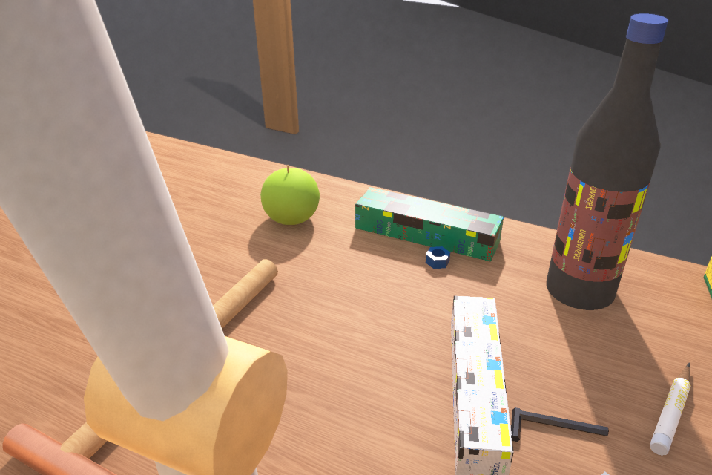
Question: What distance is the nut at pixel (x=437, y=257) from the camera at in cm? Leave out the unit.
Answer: 73.8

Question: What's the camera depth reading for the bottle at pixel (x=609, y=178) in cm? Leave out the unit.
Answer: 59.0

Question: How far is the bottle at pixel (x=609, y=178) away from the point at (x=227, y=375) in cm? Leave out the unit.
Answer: 42.8

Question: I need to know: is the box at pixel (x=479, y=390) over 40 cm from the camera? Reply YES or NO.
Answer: YES

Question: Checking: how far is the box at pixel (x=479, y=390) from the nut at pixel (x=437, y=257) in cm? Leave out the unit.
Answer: 22.7

